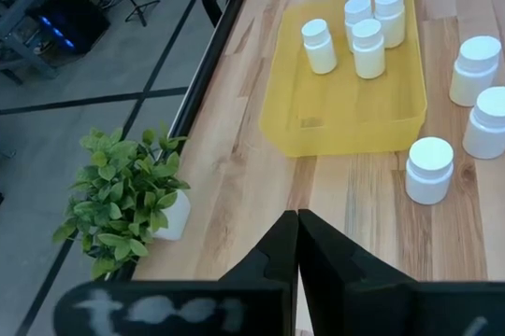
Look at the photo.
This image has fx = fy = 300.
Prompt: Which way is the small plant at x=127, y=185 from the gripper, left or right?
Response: Left, no doubt.

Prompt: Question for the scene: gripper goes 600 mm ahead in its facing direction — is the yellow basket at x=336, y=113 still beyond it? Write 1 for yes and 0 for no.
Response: 0

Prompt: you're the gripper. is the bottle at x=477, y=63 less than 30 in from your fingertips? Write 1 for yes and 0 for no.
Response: 1

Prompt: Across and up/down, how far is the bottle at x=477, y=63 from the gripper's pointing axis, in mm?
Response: In the gripper's own frame, pointing the fingers straight at the bottle at x=477, y=63 calls for a shift of 199 mm right and 54 mm up.

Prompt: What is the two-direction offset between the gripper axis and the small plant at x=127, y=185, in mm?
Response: The gripper should go 166 mm left and 69 mm down.

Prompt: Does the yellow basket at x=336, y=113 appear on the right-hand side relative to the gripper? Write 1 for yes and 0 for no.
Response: 1

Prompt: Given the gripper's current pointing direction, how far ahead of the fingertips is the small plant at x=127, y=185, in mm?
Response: 202 mm or so.

